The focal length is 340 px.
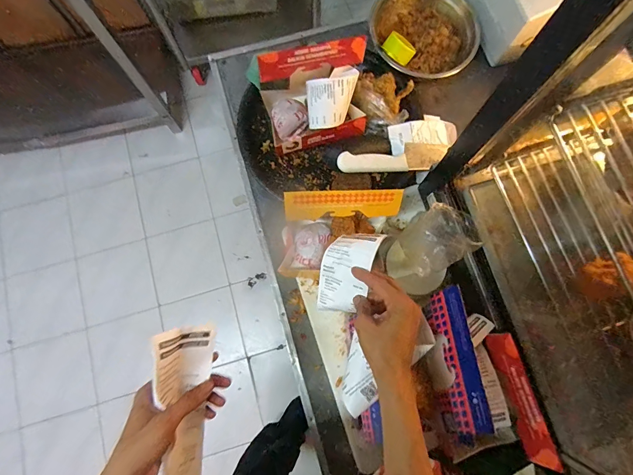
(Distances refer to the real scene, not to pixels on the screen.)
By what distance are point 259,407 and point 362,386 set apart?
39.06 inches

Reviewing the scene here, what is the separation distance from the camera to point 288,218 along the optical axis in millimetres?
518

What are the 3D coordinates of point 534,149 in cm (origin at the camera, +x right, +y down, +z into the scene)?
(31.9, -12.8, 50.5)

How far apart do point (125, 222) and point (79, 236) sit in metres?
0.200

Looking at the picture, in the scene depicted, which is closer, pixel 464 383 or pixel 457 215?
pixel 464 383

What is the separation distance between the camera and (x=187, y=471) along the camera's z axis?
0.423 metres

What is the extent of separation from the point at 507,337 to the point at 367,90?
0.479m

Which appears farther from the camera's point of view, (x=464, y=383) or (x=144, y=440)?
(x=464, y=383)

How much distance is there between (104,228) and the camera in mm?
1460

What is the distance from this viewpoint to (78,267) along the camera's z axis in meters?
1.453

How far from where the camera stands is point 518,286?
51.6cm

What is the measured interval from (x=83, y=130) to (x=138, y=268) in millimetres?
667

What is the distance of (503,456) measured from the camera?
517 millimetres

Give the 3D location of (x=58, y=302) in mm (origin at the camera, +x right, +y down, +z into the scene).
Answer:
(-1083, 272, 1448)

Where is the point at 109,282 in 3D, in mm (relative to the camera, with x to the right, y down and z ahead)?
(-850, 184, 1418)

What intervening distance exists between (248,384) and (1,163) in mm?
1427

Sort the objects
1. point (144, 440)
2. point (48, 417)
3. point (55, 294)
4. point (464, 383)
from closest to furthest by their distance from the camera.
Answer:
1. point (144, 440)
2. point (464, 383)
3. point (48, 417)
4. point (55, 294)

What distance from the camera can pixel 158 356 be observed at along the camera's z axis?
365 mm

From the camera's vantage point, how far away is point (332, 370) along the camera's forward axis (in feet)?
1.973

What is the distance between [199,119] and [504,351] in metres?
1.452

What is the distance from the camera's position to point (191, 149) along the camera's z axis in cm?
150.1

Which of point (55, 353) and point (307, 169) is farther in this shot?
point (55, 353)

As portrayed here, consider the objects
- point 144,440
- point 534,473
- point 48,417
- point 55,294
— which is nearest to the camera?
point 144,440
